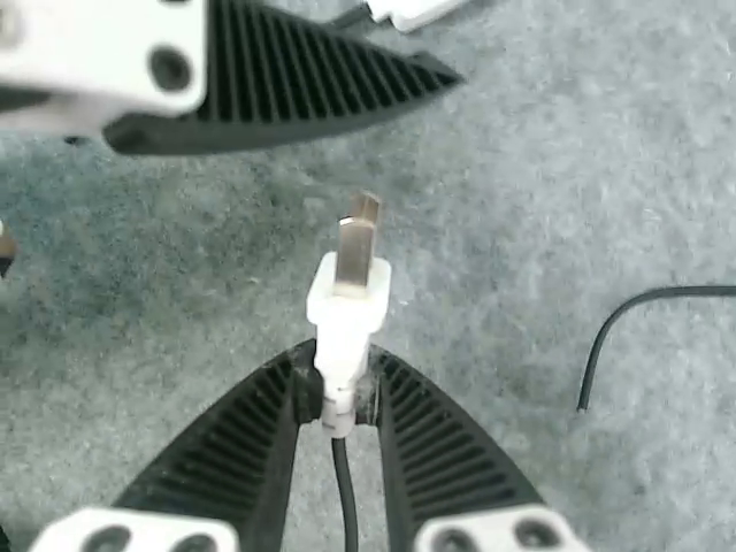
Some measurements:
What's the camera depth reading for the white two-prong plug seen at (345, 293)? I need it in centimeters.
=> Maybe 9.9 cm.
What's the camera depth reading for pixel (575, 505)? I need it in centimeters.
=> Maybe 23.8 cm.
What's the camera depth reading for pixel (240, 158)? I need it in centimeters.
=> Maybe 20.7 cm.
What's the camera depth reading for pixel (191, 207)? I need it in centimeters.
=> Maybe 20.5 cm.
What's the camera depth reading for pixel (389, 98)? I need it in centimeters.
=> Maybe 9.6 cm.
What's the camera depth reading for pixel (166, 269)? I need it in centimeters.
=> Maybe 20.5 cm.
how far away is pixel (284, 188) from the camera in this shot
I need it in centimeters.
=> Maybe 21.0 cm.
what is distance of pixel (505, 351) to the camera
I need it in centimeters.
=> Around 22.8 cm.
